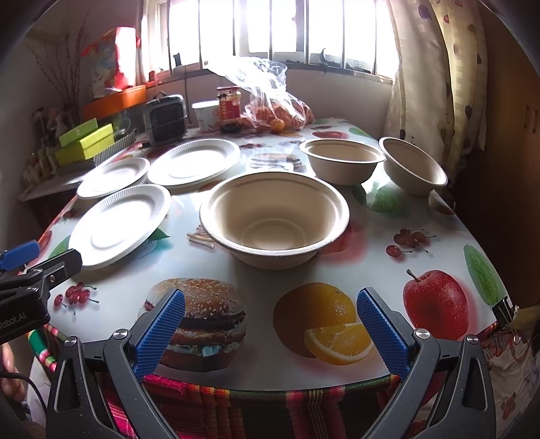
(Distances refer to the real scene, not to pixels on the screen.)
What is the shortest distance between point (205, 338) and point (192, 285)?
5.2cm

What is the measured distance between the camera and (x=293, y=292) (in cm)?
16.4

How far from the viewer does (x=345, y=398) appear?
0.098m

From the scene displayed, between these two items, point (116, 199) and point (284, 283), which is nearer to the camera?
point (284, 283)

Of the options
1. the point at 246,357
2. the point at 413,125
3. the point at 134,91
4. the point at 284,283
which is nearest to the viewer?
the point at 246,357

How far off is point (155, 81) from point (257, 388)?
40.56 inches

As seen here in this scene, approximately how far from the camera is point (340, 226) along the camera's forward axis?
0.158m

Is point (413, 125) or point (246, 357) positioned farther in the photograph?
point (413, 125)

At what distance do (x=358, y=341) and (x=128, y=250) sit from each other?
23.1cm

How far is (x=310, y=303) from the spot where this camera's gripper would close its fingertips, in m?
0.047

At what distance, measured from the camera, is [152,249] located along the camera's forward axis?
0.202 metres

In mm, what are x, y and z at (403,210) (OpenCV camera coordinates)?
(187, -27, 245)

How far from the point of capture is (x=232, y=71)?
484 millimetres

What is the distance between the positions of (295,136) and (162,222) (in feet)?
1.307

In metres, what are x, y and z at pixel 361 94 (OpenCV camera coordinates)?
(0.366, -0.538, 0.636)

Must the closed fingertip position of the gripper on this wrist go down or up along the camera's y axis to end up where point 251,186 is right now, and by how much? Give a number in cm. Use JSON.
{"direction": "up", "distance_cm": 8.4}

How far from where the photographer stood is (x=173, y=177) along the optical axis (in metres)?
0.325

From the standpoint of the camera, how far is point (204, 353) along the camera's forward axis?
0.406ft

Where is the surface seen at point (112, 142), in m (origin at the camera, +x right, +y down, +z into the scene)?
(-0.557, -0.311, 0.534)

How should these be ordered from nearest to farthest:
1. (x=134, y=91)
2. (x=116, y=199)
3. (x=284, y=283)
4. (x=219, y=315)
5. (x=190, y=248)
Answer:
1. (x=219, y=315)
2. (x=284, y=283)
3. (x=190, y=248)
4. (x=116, y=199)
5. (x=134, y=91)

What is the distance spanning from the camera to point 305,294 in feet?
0.531

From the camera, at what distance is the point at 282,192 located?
0.229 m

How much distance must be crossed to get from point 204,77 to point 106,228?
0.738m

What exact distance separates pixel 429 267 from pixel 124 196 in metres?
0.436

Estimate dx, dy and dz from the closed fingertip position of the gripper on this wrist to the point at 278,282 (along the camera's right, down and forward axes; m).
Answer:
(0.007, 0.008, 0.043)

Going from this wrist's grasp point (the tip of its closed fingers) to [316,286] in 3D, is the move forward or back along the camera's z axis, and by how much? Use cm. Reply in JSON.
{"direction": "forward", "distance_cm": 3.8}

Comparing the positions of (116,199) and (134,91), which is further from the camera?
(134,91)
